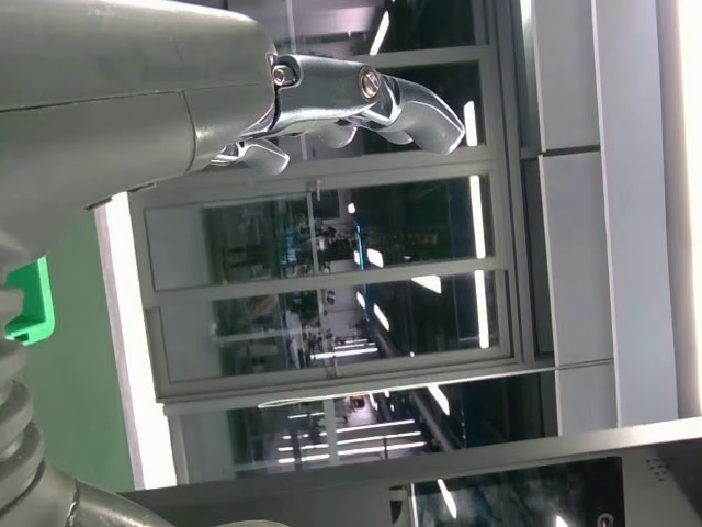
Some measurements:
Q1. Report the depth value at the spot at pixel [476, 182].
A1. approx. 264.7 cm

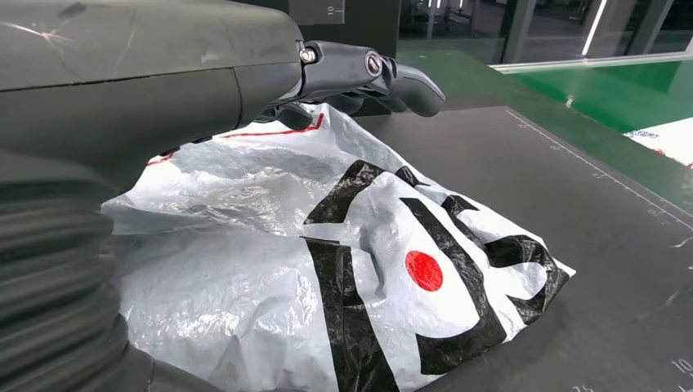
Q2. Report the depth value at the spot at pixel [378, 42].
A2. approx. 33.4 cm

